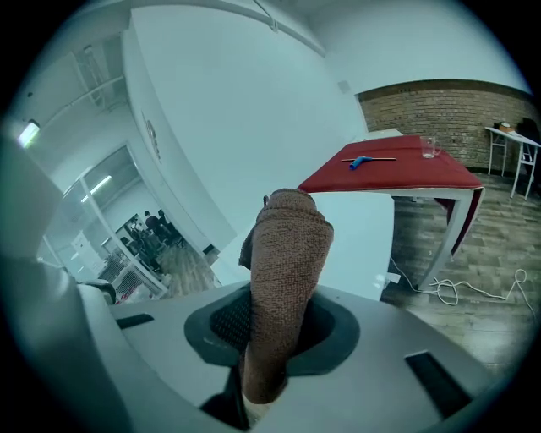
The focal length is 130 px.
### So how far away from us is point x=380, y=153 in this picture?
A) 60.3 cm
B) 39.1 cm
A

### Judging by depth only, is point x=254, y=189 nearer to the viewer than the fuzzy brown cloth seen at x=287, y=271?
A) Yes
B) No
B

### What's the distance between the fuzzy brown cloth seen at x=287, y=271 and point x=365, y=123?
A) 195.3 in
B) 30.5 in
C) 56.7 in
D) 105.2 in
D

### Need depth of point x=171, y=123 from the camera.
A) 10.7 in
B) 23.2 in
A

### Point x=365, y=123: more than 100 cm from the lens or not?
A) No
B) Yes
B

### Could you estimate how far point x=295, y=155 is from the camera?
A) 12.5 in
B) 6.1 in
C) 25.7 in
C

